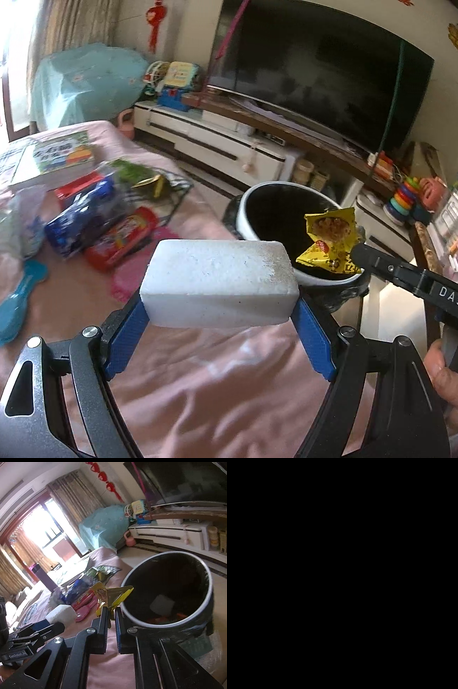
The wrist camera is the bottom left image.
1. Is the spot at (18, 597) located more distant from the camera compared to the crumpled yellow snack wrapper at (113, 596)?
Yes.
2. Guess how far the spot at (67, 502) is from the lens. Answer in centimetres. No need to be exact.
188 centimetres.
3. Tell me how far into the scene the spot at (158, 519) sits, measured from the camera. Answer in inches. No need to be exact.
39 inches.
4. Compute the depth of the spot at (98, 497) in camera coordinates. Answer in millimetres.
2097 millimetres.
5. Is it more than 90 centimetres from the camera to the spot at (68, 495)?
Yes.
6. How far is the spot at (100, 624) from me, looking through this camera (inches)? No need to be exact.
3 inches.
